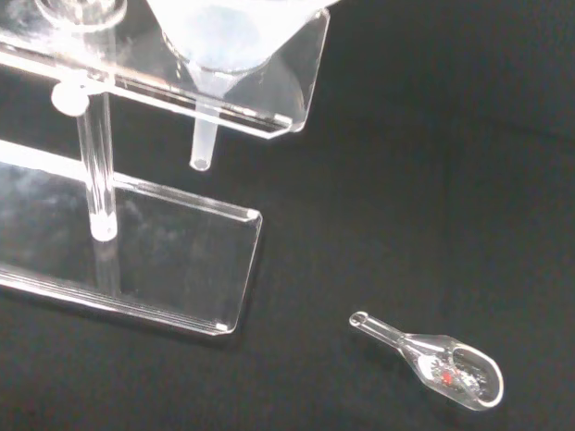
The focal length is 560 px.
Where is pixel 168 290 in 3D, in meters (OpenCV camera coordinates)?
(-0.078, 0.049, 0.370)

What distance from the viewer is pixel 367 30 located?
55.4cm

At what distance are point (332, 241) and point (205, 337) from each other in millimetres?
120

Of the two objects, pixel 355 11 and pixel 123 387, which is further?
pixel 355 11

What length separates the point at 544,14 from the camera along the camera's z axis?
50.7 centimetres

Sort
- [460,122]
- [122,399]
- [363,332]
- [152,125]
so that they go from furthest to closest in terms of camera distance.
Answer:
[460,122] > [152,125] > [363,332] > [122,399]

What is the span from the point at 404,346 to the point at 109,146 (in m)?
0.23

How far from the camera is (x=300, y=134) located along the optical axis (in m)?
0.47

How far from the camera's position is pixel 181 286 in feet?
1.23

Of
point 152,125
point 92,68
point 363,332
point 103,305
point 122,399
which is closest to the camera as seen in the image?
point 92,68

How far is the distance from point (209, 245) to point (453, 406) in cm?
19.4

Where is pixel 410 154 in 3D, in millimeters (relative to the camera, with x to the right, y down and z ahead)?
(106, -52, 487)

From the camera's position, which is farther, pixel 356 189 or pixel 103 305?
pixel 356 189

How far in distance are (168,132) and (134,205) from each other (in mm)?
74

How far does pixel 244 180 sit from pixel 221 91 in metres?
0.22

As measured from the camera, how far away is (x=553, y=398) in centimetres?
39.1

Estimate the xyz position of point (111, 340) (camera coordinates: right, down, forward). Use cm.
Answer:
(-10.7, 7.6, 34.6)

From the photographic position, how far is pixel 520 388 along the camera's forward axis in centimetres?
39.0

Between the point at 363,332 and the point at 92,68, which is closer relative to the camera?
the point at 92,68

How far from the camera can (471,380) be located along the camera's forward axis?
1.226 ft

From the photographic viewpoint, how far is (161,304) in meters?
0.36

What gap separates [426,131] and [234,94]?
326 mm

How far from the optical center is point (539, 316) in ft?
1.40
